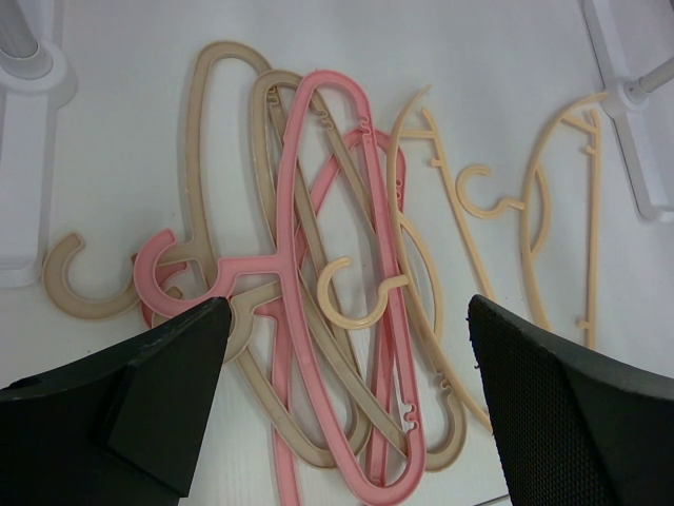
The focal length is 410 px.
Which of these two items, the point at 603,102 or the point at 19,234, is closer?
the point at 19,234

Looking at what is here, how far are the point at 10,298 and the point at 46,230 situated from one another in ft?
0.19

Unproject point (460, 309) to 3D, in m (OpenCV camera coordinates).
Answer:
(0.124, 0.058, 0.431)

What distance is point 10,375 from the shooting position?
30.1 cm

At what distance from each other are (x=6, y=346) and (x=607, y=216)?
2.135 feet

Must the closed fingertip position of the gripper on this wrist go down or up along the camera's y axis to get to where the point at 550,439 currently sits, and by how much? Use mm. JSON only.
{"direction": "down", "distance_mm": 21}

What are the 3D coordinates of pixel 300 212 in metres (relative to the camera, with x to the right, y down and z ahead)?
(-0.039, -0.039, 0.390)

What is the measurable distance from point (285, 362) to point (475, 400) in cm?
19.1

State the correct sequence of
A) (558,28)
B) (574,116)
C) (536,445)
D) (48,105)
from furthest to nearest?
(558,28)
(574,116)
(48,105)
(536,445)

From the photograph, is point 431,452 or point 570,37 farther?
point 570,37

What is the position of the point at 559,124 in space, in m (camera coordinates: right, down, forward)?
(0.293, -0.173, 0.548)

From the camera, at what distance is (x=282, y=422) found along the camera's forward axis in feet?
1.12

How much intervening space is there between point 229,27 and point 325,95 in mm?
123

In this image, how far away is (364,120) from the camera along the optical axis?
0.44 meters

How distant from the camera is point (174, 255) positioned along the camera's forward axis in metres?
0.34

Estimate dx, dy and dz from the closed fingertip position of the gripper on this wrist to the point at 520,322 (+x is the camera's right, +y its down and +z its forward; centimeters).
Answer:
(4.9, 0.0, -3.4)

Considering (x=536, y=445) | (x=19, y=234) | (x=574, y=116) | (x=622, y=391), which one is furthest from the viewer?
(x=574, y=116)

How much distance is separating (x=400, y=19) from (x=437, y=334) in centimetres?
38.5

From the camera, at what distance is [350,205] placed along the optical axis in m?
0.42

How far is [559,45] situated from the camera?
59.0 centimetres

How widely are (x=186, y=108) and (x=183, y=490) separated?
1.195 feet

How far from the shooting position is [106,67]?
1.249 ft

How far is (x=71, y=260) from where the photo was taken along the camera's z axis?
332mm

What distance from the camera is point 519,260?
47.1cm

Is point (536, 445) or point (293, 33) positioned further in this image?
point (293, 33)

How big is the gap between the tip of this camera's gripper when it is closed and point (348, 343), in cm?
23.5

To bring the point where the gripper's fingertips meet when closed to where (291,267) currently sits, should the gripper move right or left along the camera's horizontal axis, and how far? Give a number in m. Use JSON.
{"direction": "left", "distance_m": 0.046}
